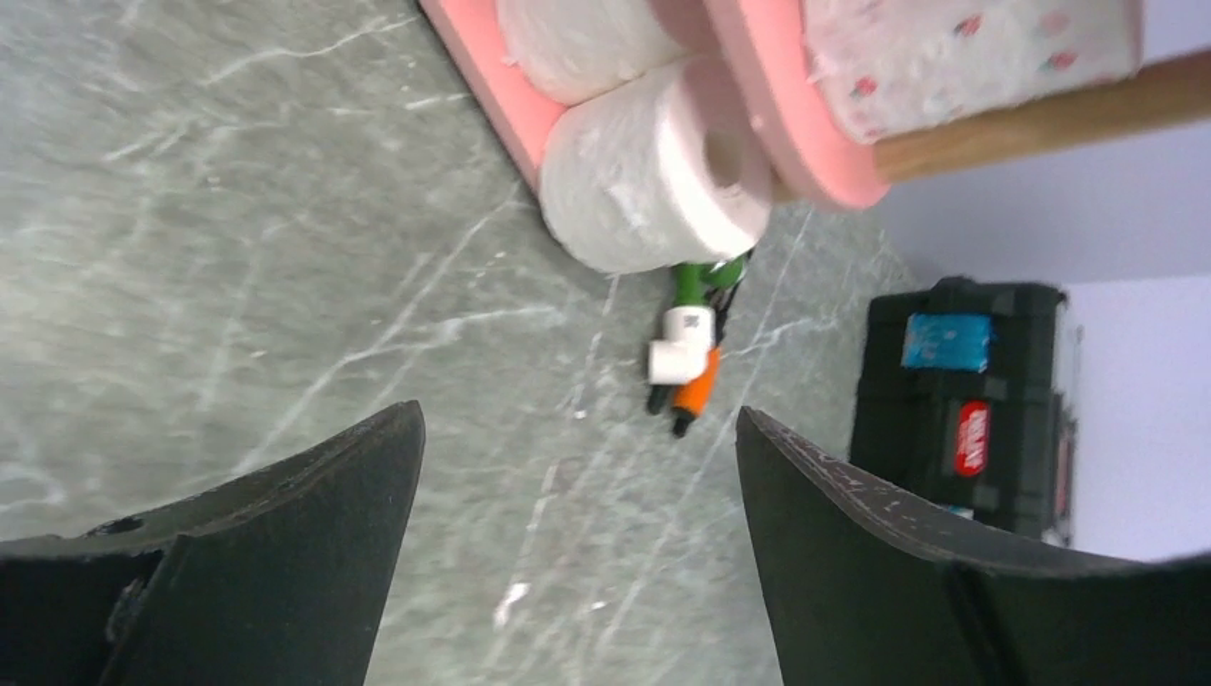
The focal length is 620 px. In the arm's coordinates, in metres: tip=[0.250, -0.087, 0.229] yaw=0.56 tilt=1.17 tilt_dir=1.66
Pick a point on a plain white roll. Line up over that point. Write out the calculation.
Plain white roll: at (581, 43)
Spot straight below the gripper: (266, 401)
Error right in the image ≈ 0.125 m
Error up in the image ≈ 0.199 m
Image right, in the arm's axes = (cos(yaw), sin(yaw)) = (cos(0.56), sin(0.56)) = (0.847, 0.531)
Image up, in the arm's axes = (-sin(yaw), cos(yaw)) = (-0.531, 0.847)
Move = error right * image right + error up * image up = 0.125 * (0.847, 0.531) + 0.199 * (-0.531, 0.847) = (0.000, 0.235) m
New position = tip + move = (0.250, -0.087) + (0.000, 0.235) = (0.250, 0.148) m
Length of the move = sqrt(0.000^2 + 0.235^2) = 0.235 m
Lined up to begin with (within 0.02 m)? 0.235 >= 0.02, so no
